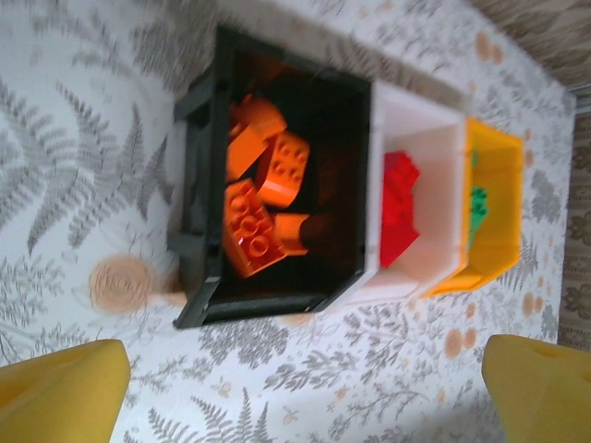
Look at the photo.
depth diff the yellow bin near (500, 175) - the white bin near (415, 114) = 10.2 cm
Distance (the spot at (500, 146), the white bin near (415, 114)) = 15.1 cm
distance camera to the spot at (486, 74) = 49.8 cm
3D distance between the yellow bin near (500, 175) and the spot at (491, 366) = 37.4 cm
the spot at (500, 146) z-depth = 39.2 cm
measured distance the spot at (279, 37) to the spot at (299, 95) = 7.2 cm
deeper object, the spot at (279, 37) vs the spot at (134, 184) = the spot at (279, 37)
